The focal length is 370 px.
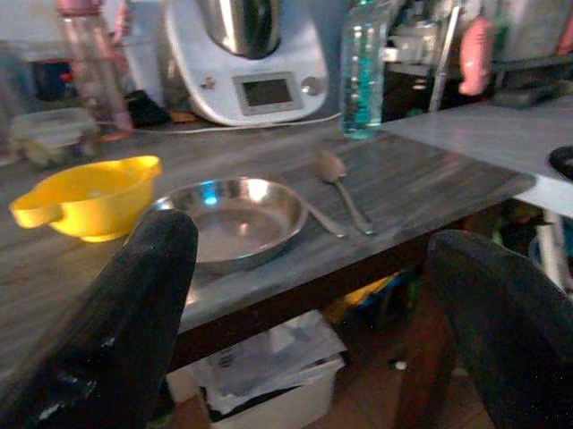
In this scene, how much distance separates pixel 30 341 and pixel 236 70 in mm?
566

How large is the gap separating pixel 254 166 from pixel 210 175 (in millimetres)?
64

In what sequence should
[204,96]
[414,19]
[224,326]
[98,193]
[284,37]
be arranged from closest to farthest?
[224,326]
[98,193]
[204,96]
[284,37]
[414,19]

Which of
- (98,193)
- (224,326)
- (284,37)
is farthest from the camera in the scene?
(284,37)

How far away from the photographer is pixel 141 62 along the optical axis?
73.1cm

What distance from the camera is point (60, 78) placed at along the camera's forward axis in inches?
26.16

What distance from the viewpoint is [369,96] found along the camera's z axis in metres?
0.590

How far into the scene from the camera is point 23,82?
0.668 meters

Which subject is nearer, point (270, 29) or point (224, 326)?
point (224, 326)

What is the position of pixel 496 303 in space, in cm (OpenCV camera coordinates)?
(4.1, 1.9, 7.2)

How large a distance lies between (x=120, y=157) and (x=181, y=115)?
0.745 feet

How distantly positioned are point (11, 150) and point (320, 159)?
1.570ft

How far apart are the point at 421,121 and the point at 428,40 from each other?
0.776 feet

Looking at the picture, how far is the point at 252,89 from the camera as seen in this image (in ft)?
2.215

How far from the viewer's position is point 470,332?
0.270ft

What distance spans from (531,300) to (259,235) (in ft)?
0.972

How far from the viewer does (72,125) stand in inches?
20.90

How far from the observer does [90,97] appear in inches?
24.56

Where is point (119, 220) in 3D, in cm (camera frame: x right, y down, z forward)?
(-15.9, 0.9, 33.4)

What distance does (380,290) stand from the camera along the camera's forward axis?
1.039 meters

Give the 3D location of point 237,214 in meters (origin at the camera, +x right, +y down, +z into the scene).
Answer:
(-0.056, 0.003, 0.382)

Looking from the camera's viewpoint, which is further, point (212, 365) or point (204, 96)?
point (212, 365)

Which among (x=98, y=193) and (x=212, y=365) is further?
(x=212, y=365)
